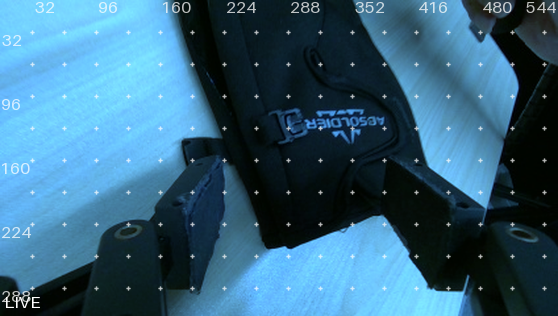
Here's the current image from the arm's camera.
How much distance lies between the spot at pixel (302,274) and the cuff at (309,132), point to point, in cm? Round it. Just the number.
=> 6
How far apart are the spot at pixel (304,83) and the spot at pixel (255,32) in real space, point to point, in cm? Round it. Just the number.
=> 3
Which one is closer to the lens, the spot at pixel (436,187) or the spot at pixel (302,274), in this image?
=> spot at pixel (436,187)
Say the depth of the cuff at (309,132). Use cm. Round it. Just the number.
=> 12
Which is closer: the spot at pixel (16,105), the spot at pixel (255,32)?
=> spot at pixel (16,105)
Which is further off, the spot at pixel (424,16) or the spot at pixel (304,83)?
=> spot at pixel (424,16)
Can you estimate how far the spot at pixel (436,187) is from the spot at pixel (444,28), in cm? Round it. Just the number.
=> 25
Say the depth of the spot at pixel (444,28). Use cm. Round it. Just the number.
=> 26
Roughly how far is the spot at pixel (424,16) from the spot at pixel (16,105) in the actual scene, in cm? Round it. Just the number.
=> 29
